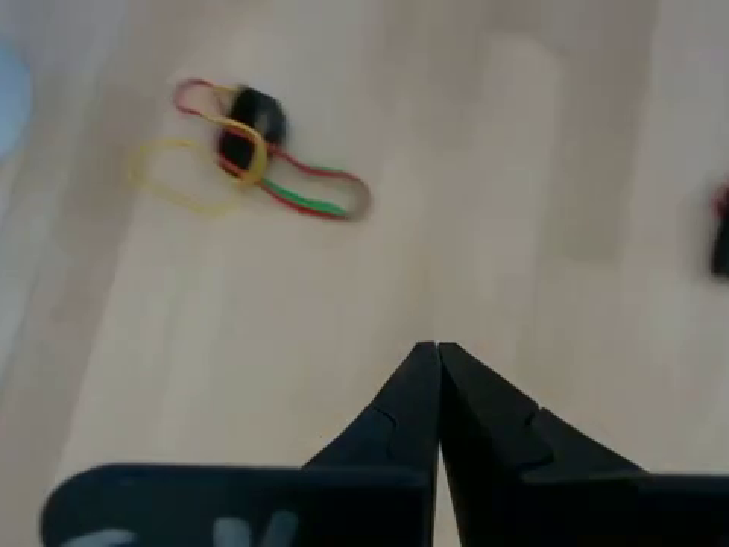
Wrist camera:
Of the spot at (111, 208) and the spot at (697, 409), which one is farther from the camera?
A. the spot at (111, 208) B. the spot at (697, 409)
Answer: A.
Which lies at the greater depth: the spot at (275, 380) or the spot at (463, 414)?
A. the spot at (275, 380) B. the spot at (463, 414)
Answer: A.
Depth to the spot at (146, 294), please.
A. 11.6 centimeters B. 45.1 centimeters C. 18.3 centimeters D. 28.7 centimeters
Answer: D.
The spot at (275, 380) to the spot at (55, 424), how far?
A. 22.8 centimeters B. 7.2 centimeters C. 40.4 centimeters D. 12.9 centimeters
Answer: D.
